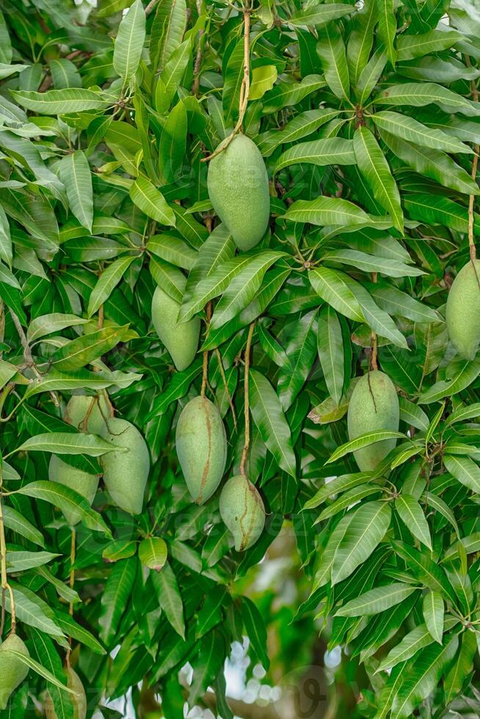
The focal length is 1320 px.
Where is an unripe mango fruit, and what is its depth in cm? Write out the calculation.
Location: (241, 190)
Opposite edges: (235, 136), (248, 249)
Size in pixels = √((248 − 235)² + (249 − 136)²) = 114 px
True size ≈ 11.7 cm
Distance = focal length × true size / size in pixels = 1320 × 11.7 / 114 = 135.5 cm
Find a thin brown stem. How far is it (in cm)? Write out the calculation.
Location: (246, 401)
Opposite edges: (243, 475), (253, 322)
Size in pixels = √((253 − 243)² + (475 − 322)²) = 153 px
True size ≈ 17.3 cm
Distance = focal length × true size / size in pixels = 1320 × 17.3 / 153 = 149.3 cm
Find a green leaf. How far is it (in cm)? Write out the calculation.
Location: (271, 421)
Opposite edges: (252, 370), (292, 476)
Size in pixels = √((292 − 252)² + (476 − 370)²) = 113 px
True size ≈ 13.1 cm
Distance = focal length × true size / size in pixels = 1320 × 13.1 / 113 = 153.0 cm
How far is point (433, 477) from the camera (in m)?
1.528
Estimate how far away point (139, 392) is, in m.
1.650
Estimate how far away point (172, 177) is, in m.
1.500
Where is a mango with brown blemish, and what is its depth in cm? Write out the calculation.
Location: (201, 447)
Opposite edges: (199, 397), (203, 502)
Size in pixels = √((203 − 199)² + (502 − 397)²) = 105 px
True size ≈ 11.7 cm
Distance = focal length × true size / size in pixels = 1320 × 11.7 / 105 = 147.1 cm
